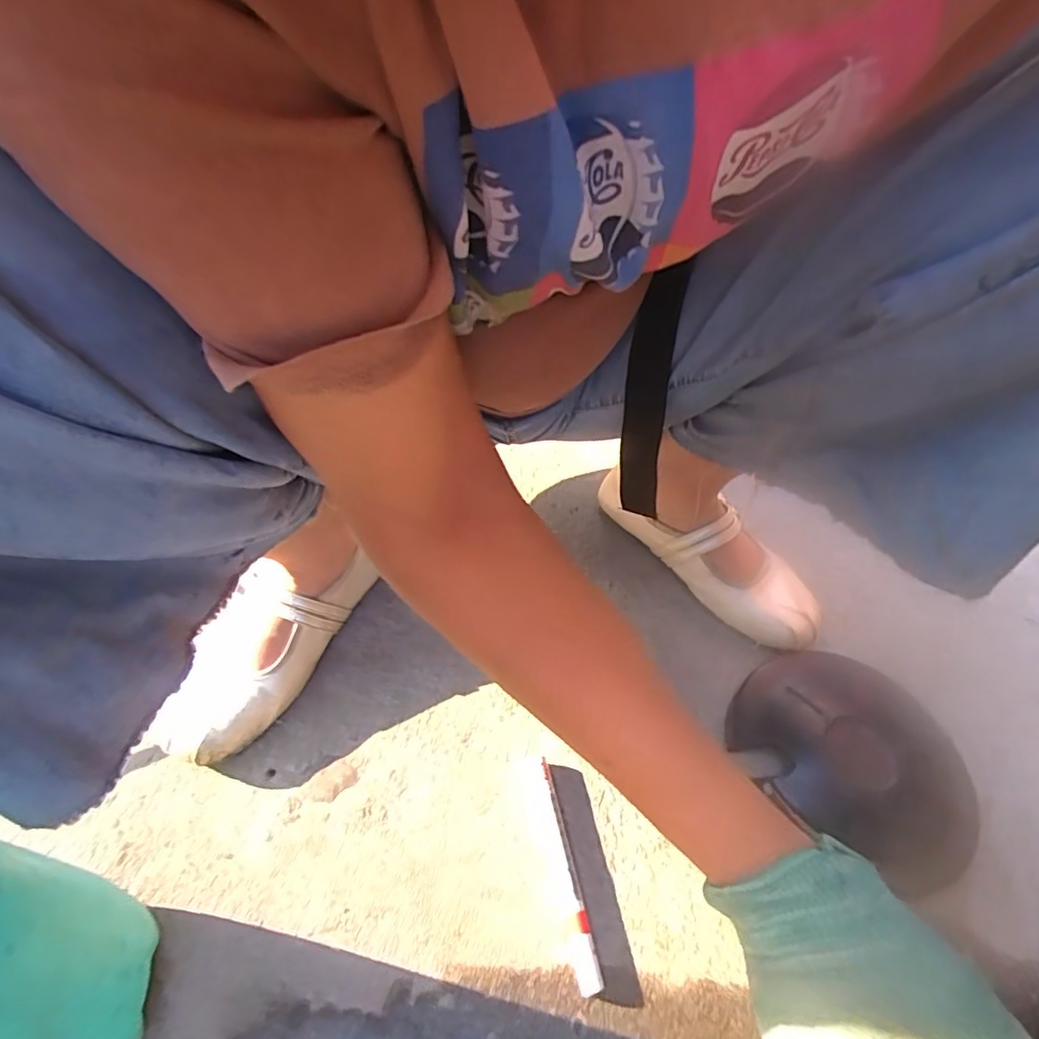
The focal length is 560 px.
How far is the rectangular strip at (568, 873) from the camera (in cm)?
39.3
